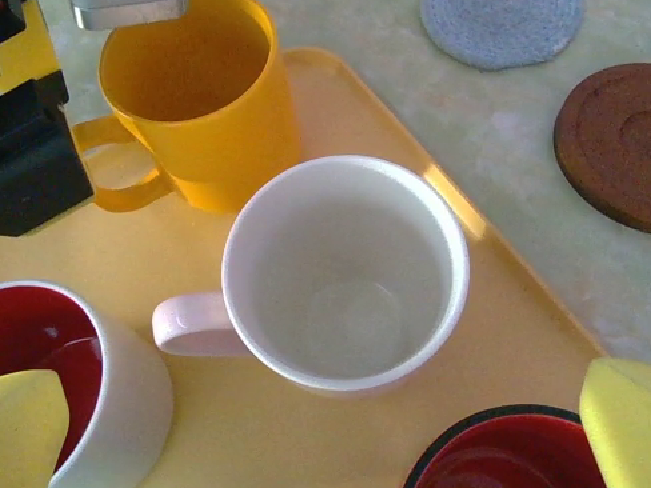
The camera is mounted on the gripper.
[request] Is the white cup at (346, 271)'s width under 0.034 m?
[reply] no
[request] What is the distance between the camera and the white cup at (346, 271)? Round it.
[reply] 0.26 m
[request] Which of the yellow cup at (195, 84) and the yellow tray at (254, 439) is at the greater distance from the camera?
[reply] the yellow cup
